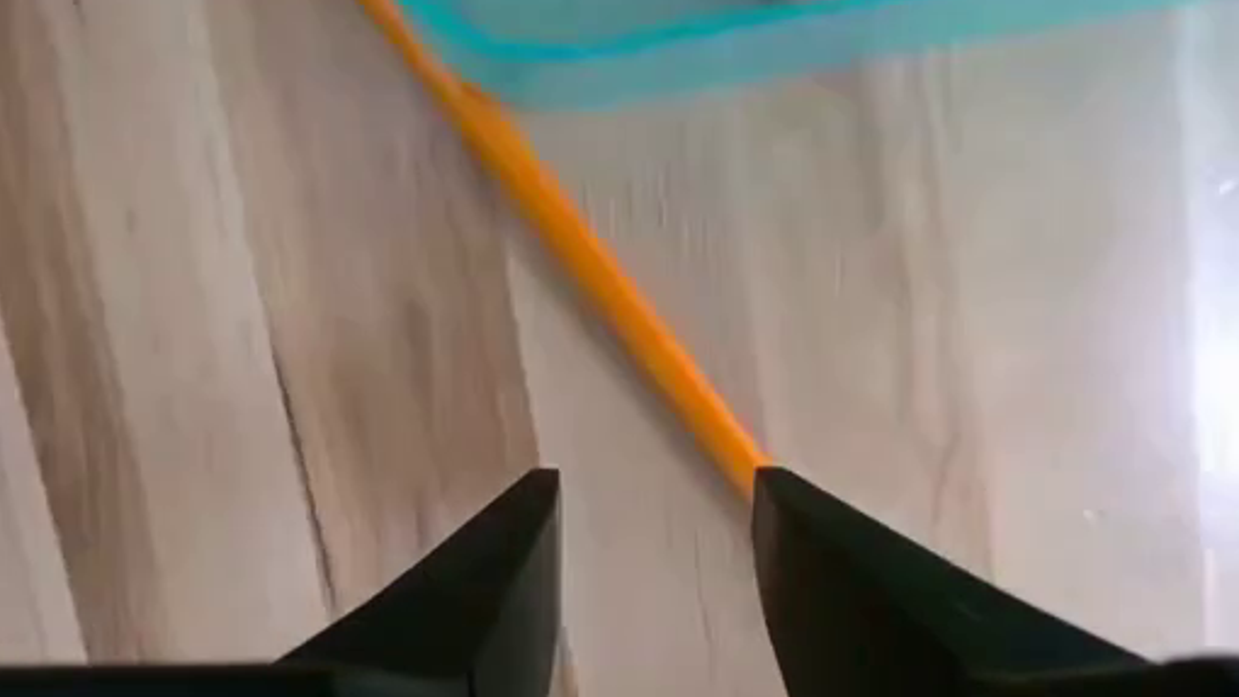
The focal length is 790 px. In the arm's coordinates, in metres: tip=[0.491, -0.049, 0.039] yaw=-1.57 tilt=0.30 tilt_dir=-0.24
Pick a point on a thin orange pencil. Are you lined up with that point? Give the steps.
Thin orange pencil: at (603, 280)
Where the gripper would land: (631, 444)
Error right in the picture ≈ -0.006 m
Error up in the picture ≈ 0.032 m
Picture right, in the arm's axes = (cos(yaw), sin(yaw)) = (cos(-1.57), sin(-1.57)) = (0.001, -1.000)
Picture up, in the arm's axes = (-sin(yaw), cos(yaw)) = (1.000, 0.001)
Move = error right * picture right + error up * picture up = -0.006 * (0.001, -1.000) + 0.032 * (1.000, 0.001) = (0.032, 0.006) m
New position = tip + move = (0.491, -0.049) + (0.032, 0.006) = (0.523, -0.043) m
Length of the move = sqrt(0.032^2 + 0.006^2) = 0.033 m
Lined up (within 0.02 m)? 0.033 >= 0.02, so no
